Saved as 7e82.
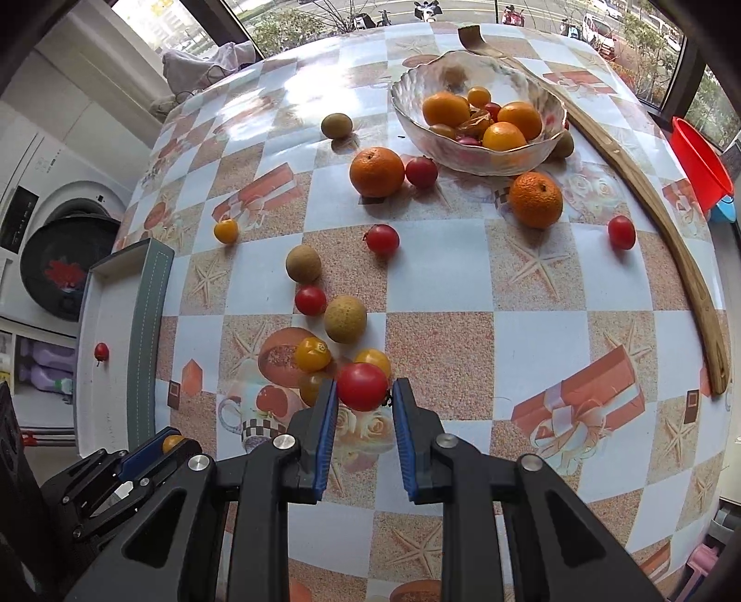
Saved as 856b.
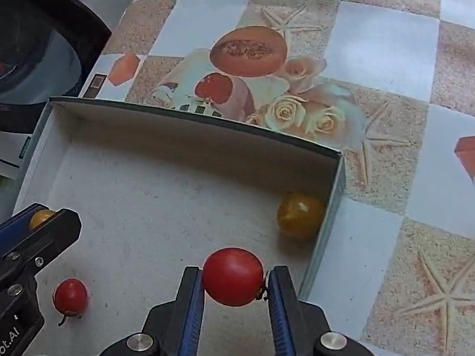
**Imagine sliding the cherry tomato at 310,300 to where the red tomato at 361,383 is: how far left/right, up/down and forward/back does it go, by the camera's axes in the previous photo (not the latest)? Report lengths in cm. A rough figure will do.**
3 cm to the right, 4 cm down and 6 cm back.

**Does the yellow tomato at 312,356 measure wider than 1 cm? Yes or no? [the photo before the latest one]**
Yes.

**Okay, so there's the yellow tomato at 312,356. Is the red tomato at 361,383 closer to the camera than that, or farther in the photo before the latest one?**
Closer.

